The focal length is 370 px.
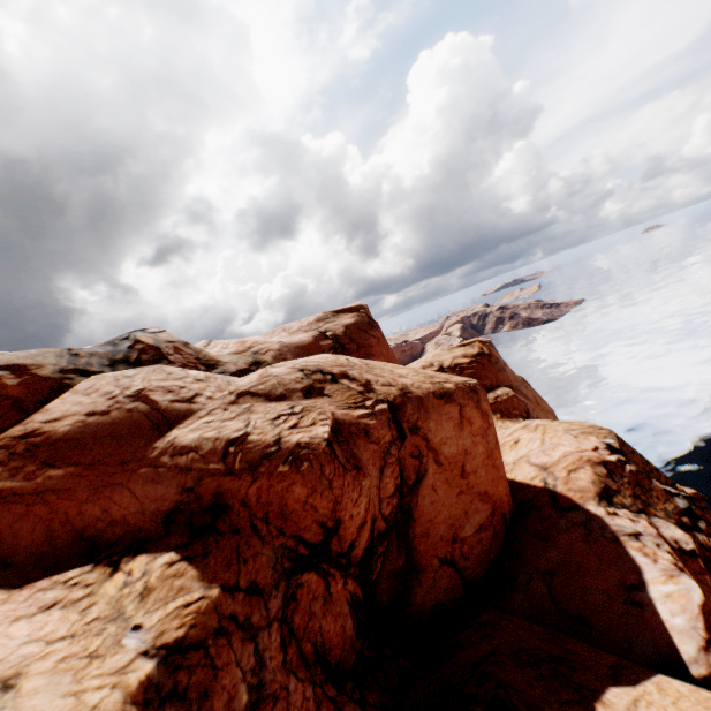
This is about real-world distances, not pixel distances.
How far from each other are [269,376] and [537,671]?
13.8 meters

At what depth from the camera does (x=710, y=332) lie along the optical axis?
68.6 m

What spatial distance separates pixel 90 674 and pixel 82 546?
4582 mm

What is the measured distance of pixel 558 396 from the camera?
66836 mm

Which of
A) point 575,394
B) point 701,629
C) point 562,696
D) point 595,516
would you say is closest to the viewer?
point 562,696

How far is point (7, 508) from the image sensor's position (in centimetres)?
1061

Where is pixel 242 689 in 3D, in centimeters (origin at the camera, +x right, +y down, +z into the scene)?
(-260, 767, 845)

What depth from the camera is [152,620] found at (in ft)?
27.7

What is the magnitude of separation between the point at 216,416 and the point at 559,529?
17.0 meters

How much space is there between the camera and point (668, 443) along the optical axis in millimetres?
43595

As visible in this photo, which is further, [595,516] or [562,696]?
[595,516]

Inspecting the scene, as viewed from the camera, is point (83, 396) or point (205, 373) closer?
point (83, 396)

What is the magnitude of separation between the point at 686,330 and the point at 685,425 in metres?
40.5

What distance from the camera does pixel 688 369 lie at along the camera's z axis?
58442 mm

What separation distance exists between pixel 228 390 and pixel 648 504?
20.7 meters

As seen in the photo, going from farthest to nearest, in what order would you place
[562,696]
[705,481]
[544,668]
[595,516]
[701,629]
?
[705,481] > [595,516] > [701,629] > [544,668] > [562,696]

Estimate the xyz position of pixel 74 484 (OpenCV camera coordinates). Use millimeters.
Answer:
(-8791, 4047, 11425)

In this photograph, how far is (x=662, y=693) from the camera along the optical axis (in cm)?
1074

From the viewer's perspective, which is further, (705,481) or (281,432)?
(705,481)

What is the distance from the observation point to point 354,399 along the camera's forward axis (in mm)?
16147

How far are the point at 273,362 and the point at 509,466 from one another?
15.9 m

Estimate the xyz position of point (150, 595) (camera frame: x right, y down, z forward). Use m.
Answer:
(-5.09, 5.95, 9.10)

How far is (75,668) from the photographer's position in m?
7.08
